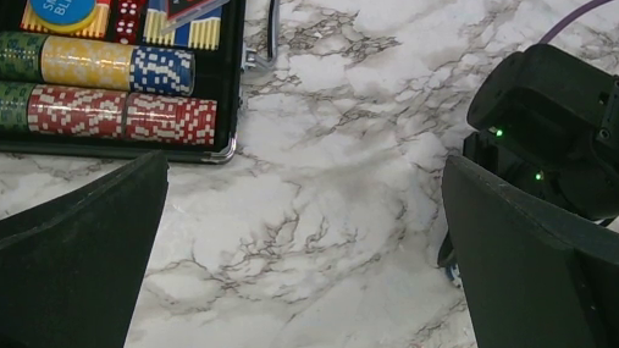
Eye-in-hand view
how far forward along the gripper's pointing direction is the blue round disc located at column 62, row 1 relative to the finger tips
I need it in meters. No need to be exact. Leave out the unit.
0.24
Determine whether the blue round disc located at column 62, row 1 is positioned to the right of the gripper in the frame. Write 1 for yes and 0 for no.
0
